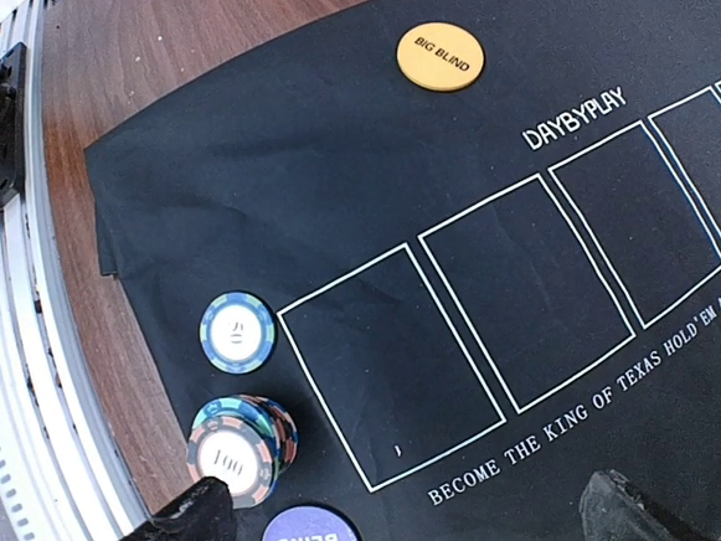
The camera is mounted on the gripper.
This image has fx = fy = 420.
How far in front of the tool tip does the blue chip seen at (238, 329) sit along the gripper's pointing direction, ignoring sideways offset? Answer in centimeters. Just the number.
10.4
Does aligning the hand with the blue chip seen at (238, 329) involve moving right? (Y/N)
N
